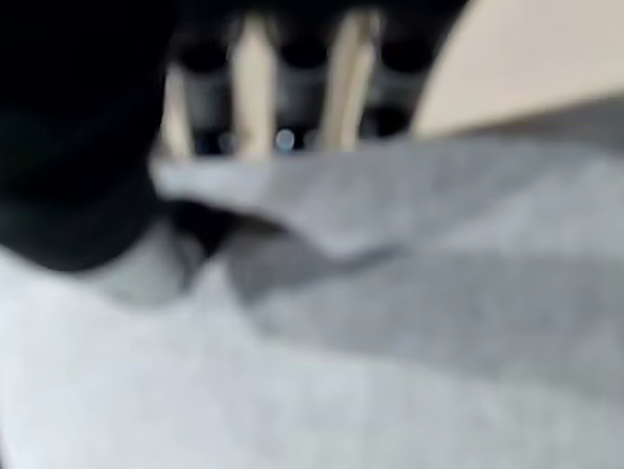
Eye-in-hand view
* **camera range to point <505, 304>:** 0.101 m.
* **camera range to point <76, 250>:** 0.066 m.
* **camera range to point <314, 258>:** 0.105 m.
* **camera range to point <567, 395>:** 0.098 m.
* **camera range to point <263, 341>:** 0.104 m.
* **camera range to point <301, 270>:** 0.105 m.
